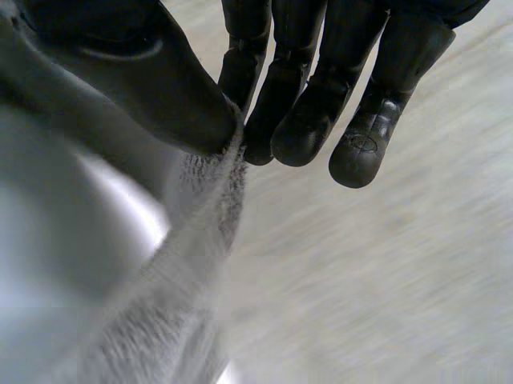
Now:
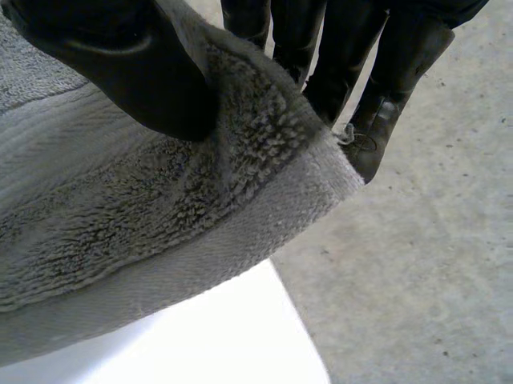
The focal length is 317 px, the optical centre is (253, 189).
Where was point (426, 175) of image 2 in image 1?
[425, 330]
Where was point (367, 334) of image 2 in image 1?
out of view
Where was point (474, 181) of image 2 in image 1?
[475, 338]
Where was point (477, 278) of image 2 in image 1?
out of view
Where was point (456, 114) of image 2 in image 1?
[445, 268]
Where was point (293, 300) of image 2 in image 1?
out of view
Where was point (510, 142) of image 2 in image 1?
[501, 299]
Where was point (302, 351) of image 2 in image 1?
out of view
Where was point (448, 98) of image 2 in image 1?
[435, 252]
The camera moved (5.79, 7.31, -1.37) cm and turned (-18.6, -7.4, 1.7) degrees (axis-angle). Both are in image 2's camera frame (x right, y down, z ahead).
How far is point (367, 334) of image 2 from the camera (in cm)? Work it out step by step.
Match in image 1: out of view, so can't triangulate
Estimated depth ≈ 57.1 cm
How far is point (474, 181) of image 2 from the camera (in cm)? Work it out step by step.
Match in image 1: (475, 338)
Lens distortion: small
Corrected for the turn = (475, 338) rotated by (18.6, 7.4, -1.7) degrees = (520, 227)
Disparity in x = 520 - 474 = 46 px
Pixels from centre = 520 - 253 = 267 px
Depth = (focal length · move right - pixels from centre · move ahead) / disparity = (317 · 5.79 - 267 · (-1.37)) / 46 = (1835.43 - (-365.79)) / 46 = 2201.22 / 46 = 47.9 cm
